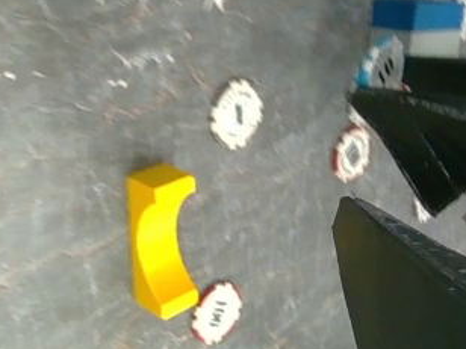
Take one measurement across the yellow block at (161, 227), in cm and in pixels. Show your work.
Physical size: about 8.2 cm
Edge pixels: (161, 165), (163, 319)
Apparent size = sqrt((163 - 161)^2 + (319 - 165)^2) = 154 px
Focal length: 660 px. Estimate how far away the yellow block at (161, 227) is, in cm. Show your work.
Depth = focal length * physical size / apparent size = 660 * 8.2 / 154 = 35.1 cm
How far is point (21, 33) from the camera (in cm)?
28.3
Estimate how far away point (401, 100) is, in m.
0.34
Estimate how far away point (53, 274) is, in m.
0.32
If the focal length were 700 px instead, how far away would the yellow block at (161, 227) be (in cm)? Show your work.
Depth = focal length * physical size / apparent size = 700 * 8.2 / 154 = 37.3 cm
